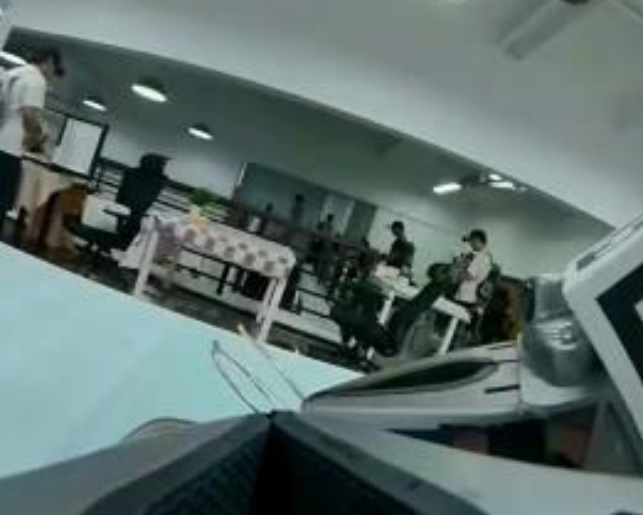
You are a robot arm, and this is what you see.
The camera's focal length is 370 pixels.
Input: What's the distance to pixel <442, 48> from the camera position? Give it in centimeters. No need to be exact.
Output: 319 cm.
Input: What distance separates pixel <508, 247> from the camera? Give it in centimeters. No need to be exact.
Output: 535 cm, roughly.
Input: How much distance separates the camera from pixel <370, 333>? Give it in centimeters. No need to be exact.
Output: Approximately 270 cm.
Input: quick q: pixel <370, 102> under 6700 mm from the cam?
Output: Yes.
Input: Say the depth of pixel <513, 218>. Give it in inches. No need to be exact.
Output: Approximately 208 in.
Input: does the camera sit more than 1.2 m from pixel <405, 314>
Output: Yes.
